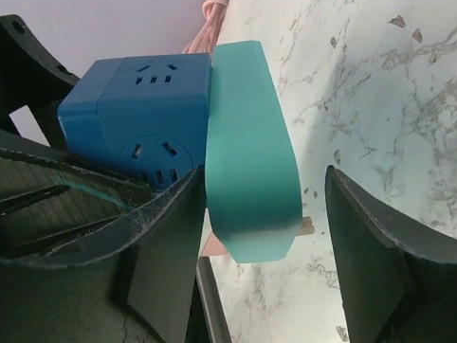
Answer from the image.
Q: Is it false or true that the blue cube socket lies on the side of the teal block @ column 251, row 177 opposite the right?
1) false 2) true
A: 2
Q: Could the gripper sweep through the whole left half of the photo and hit the blue cube socket?
1) yes 2) no
A: 1
Q: Moving your eyes upward from the bottom of the picture, which do you hit first: the teal block @ column 251, row 177 or the blue cube socket?
1) the teal block 2) the blue cube socket
A: 1
